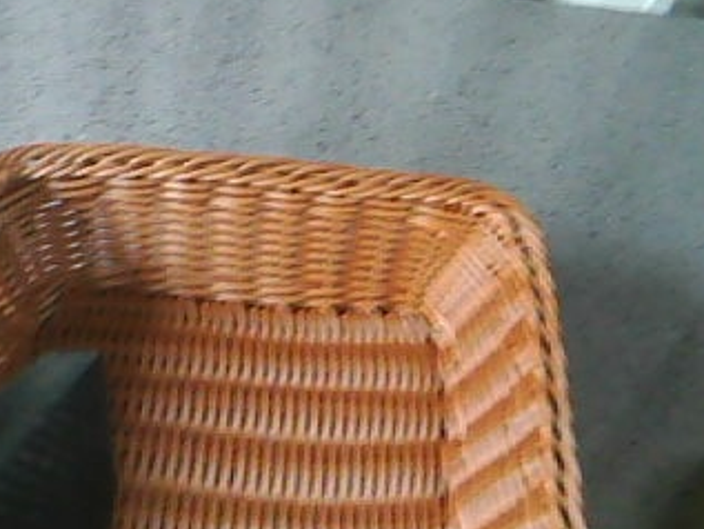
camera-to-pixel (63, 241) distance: 47.6 centimeters
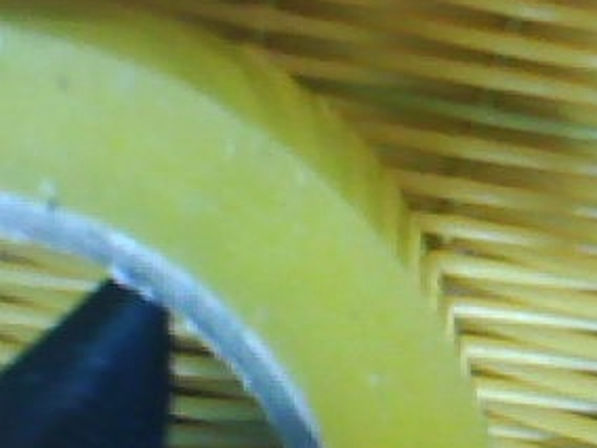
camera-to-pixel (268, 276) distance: 9.7 centimeters
